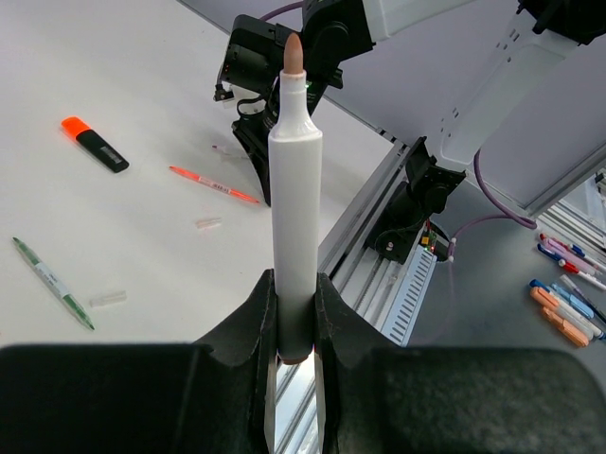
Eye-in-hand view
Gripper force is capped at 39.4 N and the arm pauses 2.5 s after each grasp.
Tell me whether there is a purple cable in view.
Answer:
Yes, a purple cable runs along the robotic arm.
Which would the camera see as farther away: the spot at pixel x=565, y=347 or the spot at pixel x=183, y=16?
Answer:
spot at pixel x=183, y=16
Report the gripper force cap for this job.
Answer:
39.4 N
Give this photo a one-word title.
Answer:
Markers
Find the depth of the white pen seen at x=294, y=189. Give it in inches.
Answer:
4
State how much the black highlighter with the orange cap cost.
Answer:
Can't tell from the photo.
